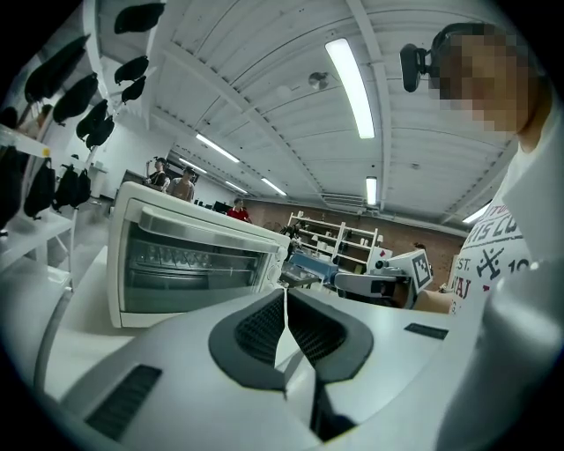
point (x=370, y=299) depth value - 176 millimeters
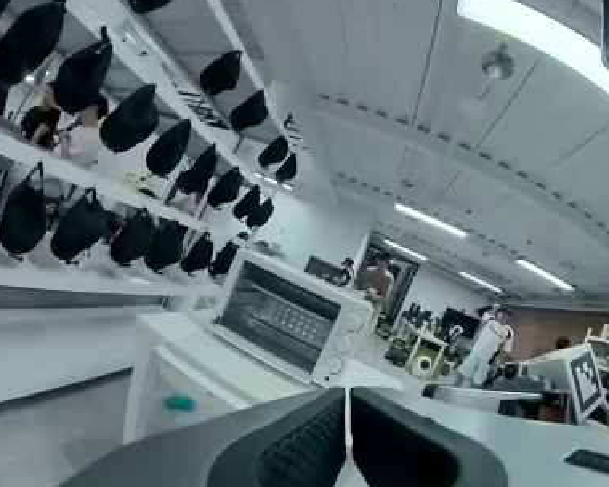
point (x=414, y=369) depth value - 3706 millimeters
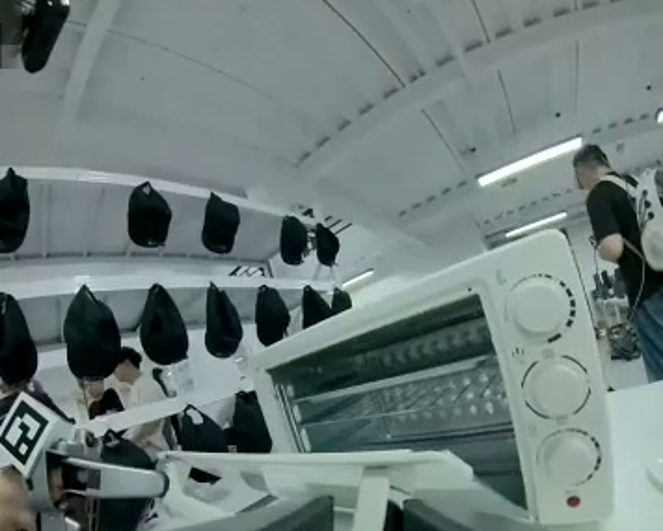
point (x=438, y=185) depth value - 3690 millimeters
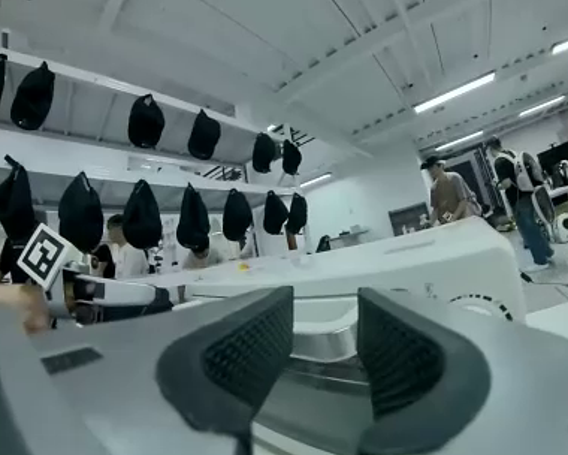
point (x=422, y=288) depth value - 132 millimeters
